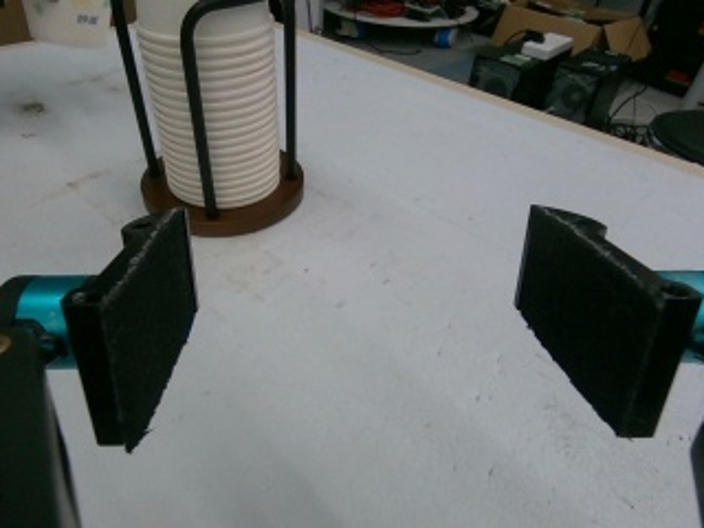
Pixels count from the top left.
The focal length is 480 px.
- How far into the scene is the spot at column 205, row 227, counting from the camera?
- 10.8 inches
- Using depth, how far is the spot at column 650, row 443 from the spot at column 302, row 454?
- 5.5 inches
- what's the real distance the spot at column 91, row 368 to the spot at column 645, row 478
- 8.0 inches
